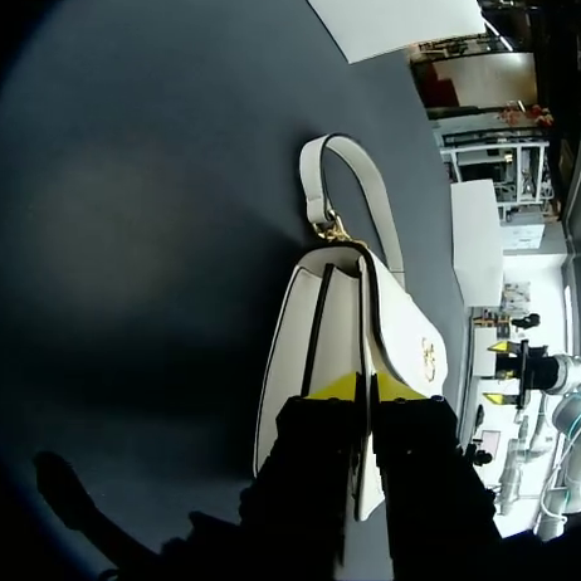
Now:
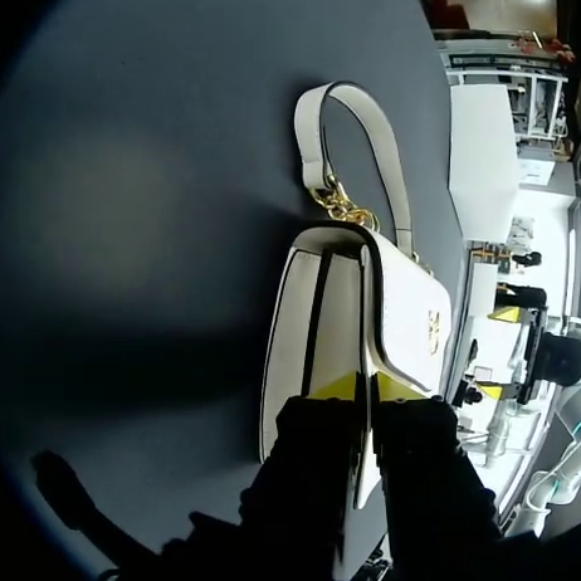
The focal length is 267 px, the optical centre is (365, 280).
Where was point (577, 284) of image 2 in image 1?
[577, 338]
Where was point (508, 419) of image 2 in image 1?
[519, 466]
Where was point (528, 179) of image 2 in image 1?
[521, 244]
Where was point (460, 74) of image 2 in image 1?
[453, 152]
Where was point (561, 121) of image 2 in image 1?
[547, 184]
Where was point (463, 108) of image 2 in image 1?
[461, 202]
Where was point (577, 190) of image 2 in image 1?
[568, 247]
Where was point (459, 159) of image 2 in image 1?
[460, 244]
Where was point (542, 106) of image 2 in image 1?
[528, 172]
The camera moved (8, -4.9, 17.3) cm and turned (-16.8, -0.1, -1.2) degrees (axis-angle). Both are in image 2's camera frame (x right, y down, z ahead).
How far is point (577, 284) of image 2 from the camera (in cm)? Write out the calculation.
Match in image 1: (577, 338)
Lens distortion: too large to triangulate
Estimated depth ≈ 371.6 cm
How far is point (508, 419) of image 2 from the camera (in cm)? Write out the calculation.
Match in image 1: (519, 466)
Lens distortion: too large to triangulate
Estimated depth ≈ 148.6 cm
